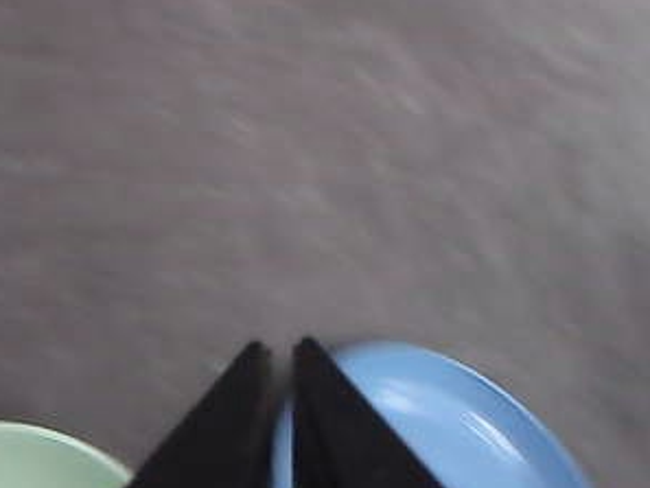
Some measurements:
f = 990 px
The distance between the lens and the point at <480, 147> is 74 cm.
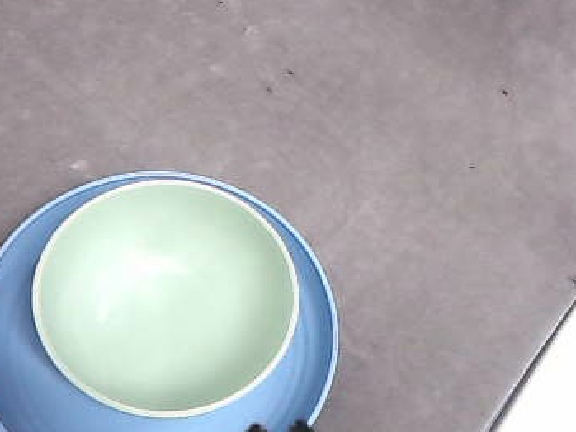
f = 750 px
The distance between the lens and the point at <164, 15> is 57 cm.
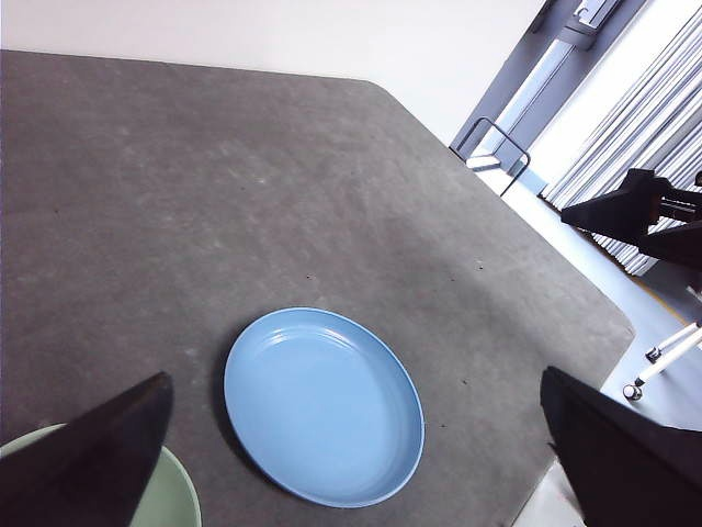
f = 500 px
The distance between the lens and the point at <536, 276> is 89 cm.
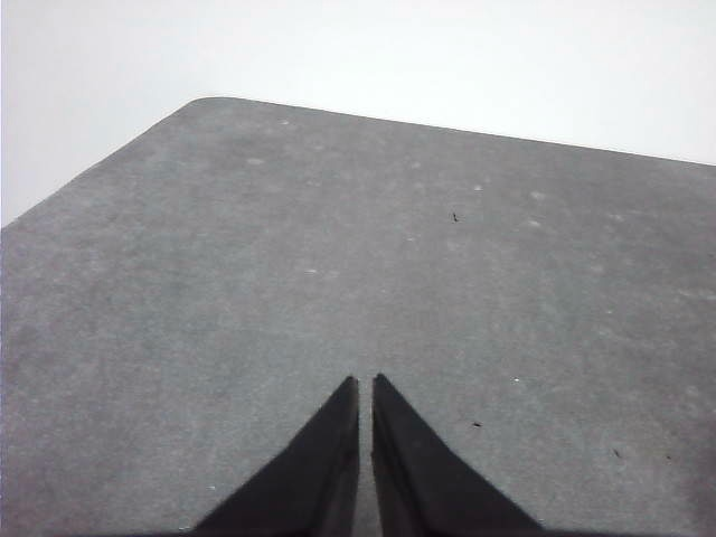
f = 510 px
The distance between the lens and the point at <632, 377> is 32 cm.
